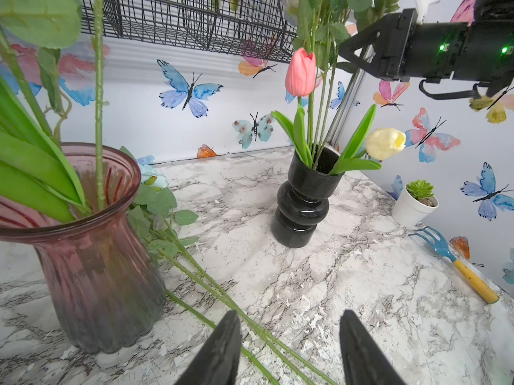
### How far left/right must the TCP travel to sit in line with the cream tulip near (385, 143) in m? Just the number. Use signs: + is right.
0.104

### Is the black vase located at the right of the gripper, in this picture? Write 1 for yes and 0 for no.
1

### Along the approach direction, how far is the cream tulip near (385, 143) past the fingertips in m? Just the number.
0.165

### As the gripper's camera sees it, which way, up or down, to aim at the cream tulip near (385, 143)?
up

